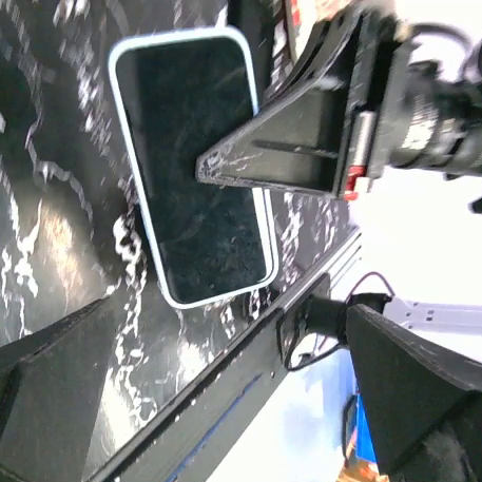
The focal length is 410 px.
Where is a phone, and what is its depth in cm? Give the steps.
Pixel: (184, 83)
Edge pixels: (171, 32), (233, 295)
Apparent size = √((233 − 171)² + (295 − 32)²) = 270 px
Physical size ≈ 15.1 cm
Distance = focal length × physical size / apparent size = 410 × 15.1 / 270 = 22.9 cm
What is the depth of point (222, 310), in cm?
49.1
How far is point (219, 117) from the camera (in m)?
0.230
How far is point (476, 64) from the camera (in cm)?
23.8
